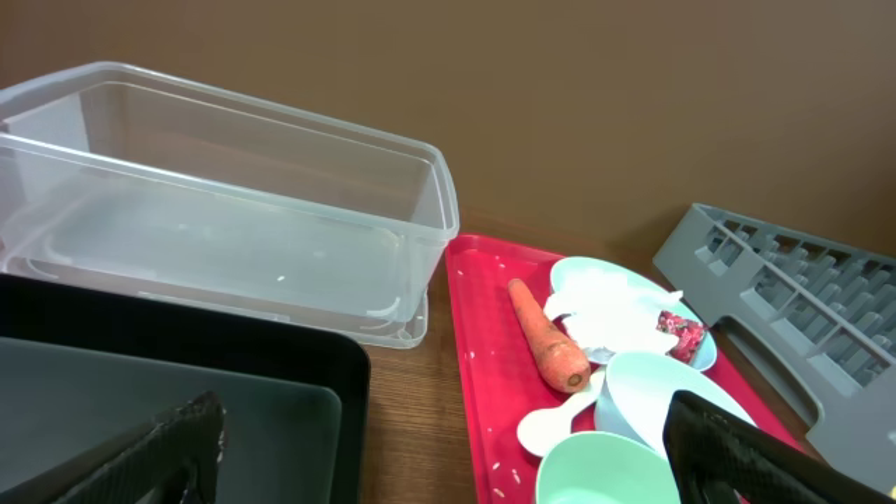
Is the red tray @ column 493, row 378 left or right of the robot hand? right
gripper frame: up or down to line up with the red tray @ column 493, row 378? down
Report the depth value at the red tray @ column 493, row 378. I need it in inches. approx. 14.1 in
